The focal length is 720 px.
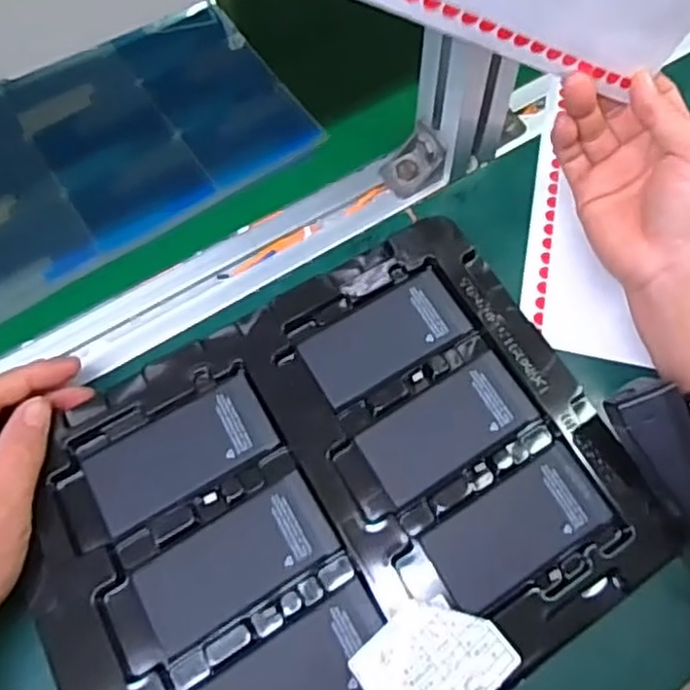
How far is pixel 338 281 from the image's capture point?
40.6 cm

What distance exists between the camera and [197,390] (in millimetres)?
385

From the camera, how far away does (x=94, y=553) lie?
35.7 centimetres

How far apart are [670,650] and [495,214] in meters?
0.257

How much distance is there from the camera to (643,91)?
352 mm

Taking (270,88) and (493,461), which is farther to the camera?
(270,88)

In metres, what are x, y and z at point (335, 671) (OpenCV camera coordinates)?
(-0.002, 0.141, 0.337)

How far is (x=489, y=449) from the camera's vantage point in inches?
14.55

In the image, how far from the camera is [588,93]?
352mm

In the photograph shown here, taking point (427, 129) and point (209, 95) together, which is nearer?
point (427, 129)

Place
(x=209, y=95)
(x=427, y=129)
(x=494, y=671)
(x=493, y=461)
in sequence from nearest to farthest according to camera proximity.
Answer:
(x=494, y=671), (x=493, y=461), (x=427, y=129), (x=209, y=95)

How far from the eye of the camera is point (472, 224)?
1.456 ft

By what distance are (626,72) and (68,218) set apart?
343 mm

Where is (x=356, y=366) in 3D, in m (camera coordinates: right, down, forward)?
(0.008, 0.009, 0.388)

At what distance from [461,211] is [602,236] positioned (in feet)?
0.327

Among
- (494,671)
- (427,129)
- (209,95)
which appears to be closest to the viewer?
(494,671)

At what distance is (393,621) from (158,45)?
41.2cm

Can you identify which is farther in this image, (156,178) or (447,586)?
(156,178)

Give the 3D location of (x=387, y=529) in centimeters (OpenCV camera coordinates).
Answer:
(2.3, 8.6, 35.8)

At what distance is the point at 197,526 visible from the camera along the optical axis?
36.2 cm

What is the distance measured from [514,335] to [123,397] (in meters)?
0.209

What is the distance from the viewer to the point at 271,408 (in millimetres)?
378

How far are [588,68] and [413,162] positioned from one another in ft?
0.438
